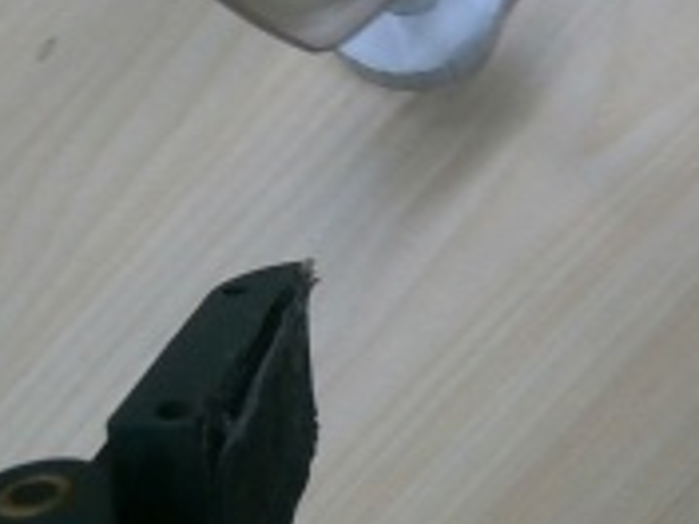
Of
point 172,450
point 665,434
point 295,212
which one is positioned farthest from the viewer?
point 295,212

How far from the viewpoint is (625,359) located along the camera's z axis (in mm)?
252

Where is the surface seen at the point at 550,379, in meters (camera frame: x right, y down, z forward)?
(0.061, 0.036, 0.256)

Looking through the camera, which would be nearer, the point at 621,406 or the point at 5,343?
the point at 621,406

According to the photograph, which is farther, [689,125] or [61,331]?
[61,331]

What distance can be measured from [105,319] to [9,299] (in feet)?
0.106

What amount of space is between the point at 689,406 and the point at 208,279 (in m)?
0.153

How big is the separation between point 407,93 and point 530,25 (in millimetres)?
44

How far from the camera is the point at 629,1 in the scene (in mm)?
261

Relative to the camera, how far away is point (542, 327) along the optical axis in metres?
0.258

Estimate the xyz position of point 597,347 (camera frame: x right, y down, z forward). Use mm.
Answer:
(75, 26, 254)

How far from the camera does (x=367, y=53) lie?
0.867ft

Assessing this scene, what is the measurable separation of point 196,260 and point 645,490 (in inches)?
6.12

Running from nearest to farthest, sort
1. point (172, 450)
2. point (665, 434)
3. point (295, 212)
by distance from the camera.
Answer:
point (172, 450) < point (665, 434) < point (295, 212)

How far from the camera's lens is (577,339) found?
25.5 centimetres

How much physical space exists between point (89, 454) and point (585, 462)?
0.154m

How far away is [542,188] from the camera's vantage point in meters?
0.262

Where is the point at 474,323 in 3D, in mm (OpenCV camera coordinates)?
(39, 19, 262)

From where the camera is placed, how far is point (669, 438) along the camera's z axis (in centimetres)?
24.7

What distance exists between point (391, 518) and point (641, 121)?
0.472 feet

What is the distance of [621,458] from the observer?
0.249 metres

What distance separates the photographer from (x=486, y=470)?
0.845 ft
